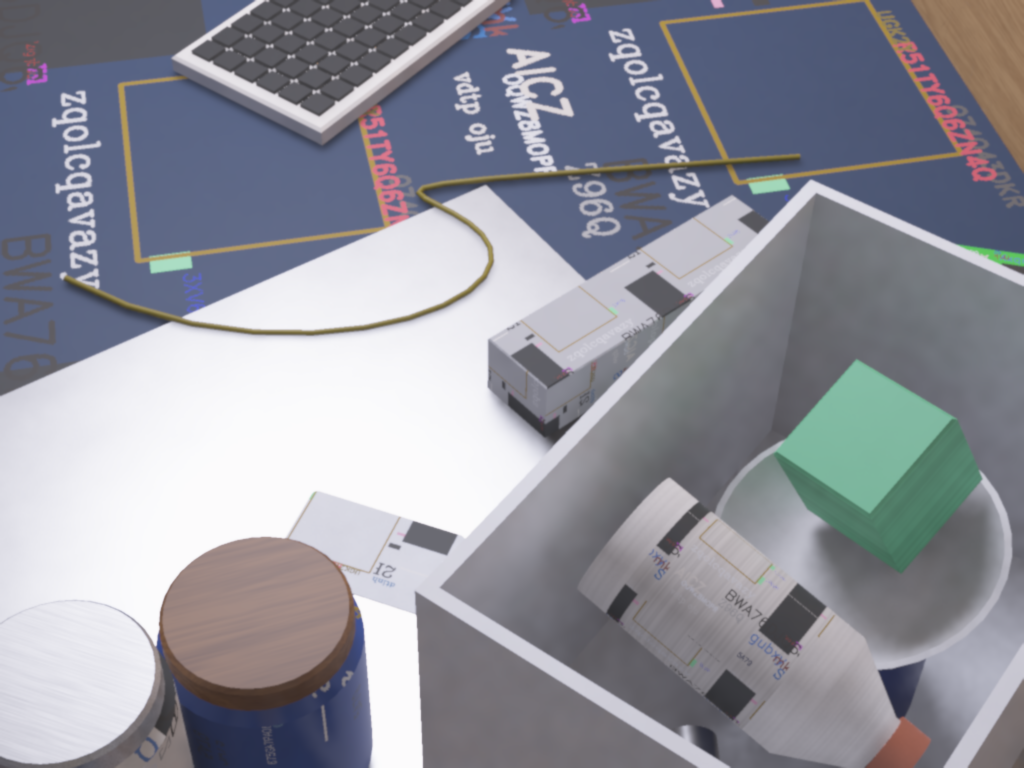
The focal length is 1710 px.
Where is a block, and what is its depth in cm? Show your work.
Pixel: (880, 465)
Edges: (815, 406), (946, 520)
Size in the image = √((946 - 815)² + (520 - 406)²) = 174 px
Physical size ≈ 7.4 cm
Distance = focal length × physical size / size in the image = 1710 × 7.4 / 174 = 72.7 cm
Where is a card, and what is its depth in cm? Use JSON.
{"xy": [374, 547], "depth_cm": 86.8}
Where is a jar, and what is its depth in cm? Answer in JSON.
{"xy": [268, 658], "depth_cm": 69.0}
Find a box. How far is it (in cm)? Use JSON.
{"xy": [611, 319], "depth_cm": 92.8}
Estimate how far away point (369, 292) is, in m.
0.997
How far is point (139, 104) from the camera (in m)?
1.118
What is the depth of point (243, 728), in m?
0.692
